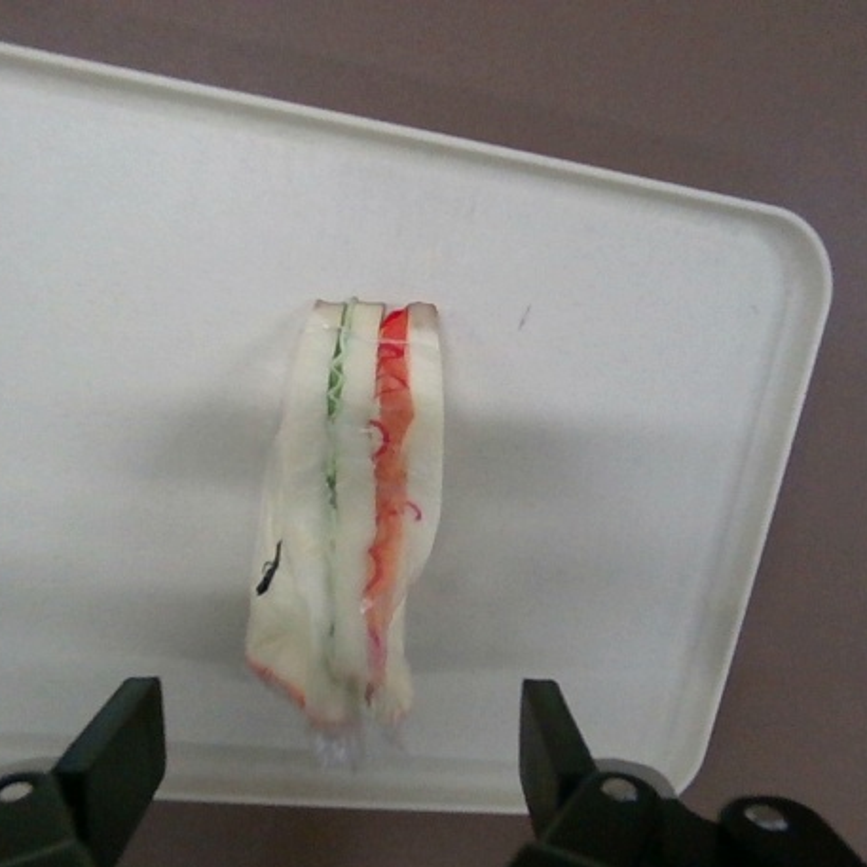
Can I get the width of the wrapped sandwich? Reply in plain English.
About 2.3 inches, judging by the image.

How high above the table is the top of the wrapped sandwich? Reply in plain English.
It reaches 2.5 inches.

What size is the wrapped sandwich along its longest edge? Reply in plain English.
About 5.6 inches.

